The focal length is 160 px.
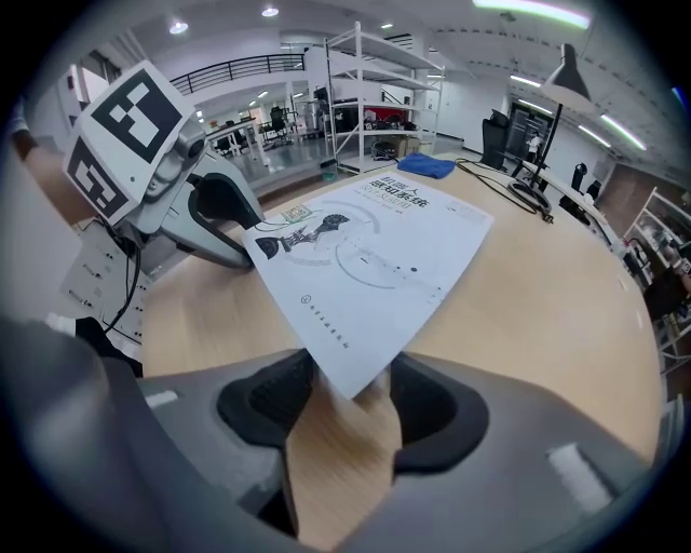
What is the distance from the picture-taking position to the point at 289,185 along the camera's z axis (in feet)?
6.106

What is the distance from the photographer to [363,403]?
88 mm

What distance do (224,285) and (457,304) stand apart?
9.27 inches

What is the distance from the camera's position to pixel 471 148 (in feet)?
14.569

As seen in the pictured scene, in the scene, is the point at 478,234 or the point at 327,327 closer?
the point at 327,327

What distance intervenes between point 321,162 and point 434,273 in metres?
2.562

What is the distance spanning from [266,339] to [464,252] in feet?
0.720

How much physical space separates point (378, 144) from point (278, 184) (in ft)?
5.550

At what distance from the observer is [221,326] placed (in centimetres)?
12.2

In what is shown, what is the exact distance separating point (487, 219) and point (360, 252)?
0.219 metres

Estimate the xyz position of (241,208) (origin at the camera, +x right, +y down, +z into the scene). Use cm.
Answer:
(-12.0, -6.6, 15.6)

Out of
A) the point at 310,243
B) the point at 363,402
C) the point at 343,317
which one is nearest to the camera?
the point at 363,402

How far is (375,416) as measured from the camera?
8.2cm

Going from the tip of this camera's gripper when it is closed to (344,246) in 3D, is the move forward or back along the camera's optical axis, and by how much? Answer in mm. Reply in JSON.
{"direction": "forward", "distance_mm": 71}

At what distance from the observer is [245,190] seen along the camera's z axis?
0.152 meters

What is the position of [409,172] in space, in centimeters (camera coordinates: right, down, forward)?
(14.0, -22.4, 33.7)

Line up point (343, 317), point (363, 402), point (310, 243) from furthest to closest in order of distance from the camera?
point (310, 243) → point (343, 317) → point (363, 402)

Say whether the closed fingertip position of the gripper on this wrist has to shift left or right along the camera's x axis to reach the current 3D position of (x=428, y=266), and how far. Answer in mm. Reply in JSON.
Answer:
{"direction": "right", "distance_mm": 86}

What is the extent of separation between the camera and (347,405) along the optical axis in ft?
0.287

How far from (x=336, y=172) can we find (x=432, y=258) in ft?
8.661

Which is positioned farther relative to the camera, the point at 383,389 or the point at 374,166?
the point at 374,166

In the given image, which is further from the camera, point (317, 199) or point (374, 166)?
point (374, 166)

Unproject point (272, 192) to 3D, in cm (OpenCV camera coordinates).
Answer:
(-94.0, -92.2, 178.3)

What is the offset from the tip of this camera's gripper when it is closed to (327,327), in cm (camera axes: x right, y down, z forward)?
(-1.0, -0.7, 1.4)

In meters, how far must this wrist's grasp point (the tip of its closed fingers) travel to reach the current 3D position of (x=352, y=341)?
0.011

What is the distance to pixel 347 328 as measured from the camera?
0.119 metres

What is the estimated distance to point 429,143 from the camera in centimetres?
253.2
